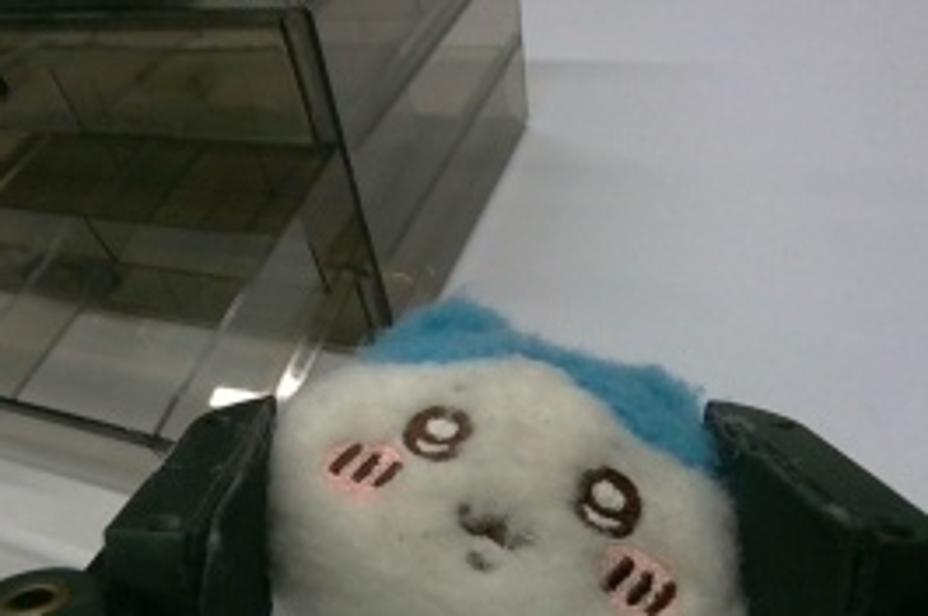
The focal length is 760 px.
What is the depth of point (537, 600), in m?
0.069
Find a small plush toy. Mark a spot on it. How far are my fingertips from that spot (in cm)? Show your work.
Where the fingertips would meet: pixel (482, 449), depth ~ 11.2 cm
Small plush toy: pixel (502, 547), depth ~ 7.0 cm
Forward = object depth - fingertip depth = 7.0 - 11.2 = -4.2 cm
Right of the fingertips ~ -0.1 cm
Down from the fingertips ~ 0.7 cm
Distance = sqrt(forward**2 + right**2 + down**2) = sqrt((-4.2)**2 + (-0.1)**2 + 0.7**2) = 4.3 cm
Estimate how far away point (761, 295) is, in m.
0.221
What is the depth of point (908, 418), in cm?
18.6
